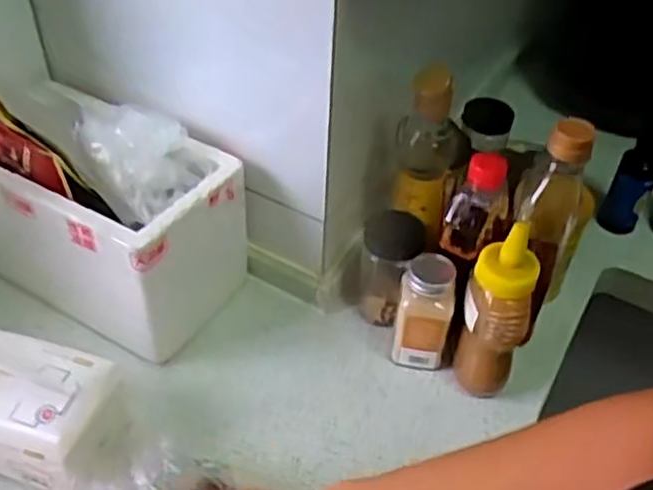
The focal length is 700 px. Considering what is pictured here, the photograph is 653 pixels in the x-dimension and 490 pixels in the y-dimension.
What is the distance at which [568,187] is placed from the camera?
1.986 feet

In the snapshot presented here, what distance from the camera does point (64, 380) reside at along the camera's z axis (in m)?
0.56

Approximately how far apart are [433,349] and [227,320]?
209mm

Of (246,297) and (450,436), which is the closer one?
(450,436)

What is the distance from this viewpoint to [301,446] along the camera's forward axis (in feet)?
2.04

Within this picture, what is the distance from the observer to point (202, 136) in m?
0.68

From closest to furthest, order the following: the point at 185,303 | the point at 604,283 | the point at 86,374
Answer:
the point at 86,374 → the point at 185,303 → the point at 604,283

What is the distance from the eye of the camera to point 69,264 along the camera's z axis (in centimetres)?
63.9

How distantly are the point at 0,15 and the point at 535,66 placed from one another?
723 millimetres

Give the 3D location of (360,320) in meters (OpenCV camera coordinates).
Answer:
(0.035, 0.078, 0.725)

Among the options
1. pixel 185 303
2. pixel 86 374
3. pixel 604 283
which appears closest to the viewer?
pixel 86 374

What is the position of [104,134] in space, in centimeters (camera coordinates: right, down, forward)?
(-20.4, -10.1, 64.2)

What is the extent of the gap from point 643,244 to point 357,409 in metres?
0.43

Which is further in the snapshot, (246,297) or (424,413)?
(246,297)

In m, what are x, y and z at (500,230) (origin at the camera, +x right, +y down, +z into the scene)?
(0.174, -0.014, 0.700)

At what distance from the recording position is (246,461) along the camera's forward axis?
0.61 metres

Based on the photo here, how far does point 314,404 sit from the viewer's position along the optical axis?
2.139ft

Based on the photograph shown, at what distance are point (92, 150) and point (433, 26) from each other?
0.53m

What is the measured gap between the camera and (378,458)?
61.9cm

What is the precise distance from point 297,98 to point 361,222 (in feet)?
0.50

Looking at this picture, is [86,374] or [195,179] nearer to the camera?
[86,374]

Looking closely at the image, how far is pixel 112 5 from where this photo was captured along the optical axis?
2.257 feet

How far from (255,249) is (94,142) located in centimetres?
20.1
